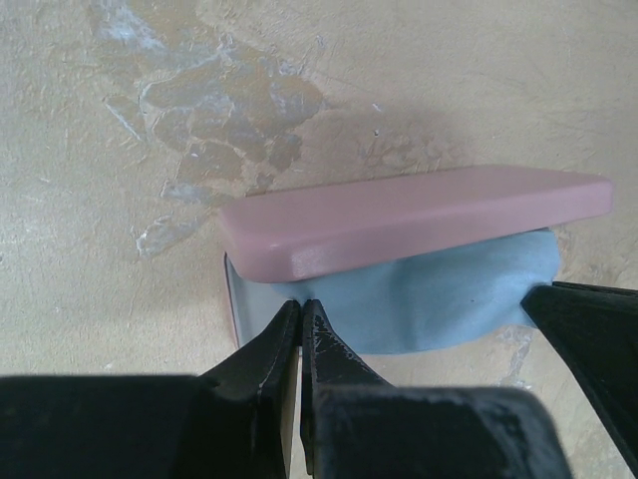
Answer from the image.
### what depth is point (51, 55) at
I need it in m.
0.154

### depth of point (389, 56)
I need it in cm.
20.7

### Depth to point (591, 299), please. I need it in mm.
132

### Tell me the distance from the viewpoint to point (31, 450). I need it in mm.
29

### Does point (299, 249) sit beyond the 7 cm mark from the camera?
yes

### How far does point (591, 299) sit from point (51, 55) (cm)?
22.5

